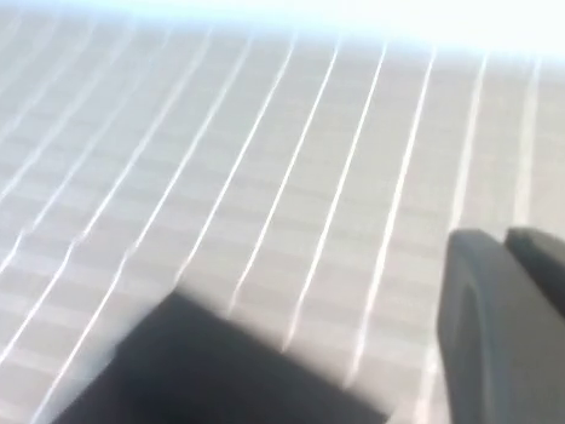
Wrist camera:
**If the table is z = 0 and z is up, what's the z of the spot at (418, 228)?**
approximately 0.0 centimetres

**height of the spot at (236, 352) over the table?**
approximately 3.8 centimetres

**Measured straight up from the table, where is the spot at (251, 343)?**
approximately 3.8 centimetres

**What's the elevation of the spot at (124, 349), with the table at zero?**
approximately 3.9 centimetres

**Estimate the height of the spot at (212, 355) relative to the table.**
approximately 3.9 centimetres

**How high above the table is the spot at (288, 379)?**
approximately 3.8 centimetres

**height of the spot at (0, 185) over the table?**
approximately 0.0 centimetres

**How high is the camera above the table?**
approximately 44.4 centimetres

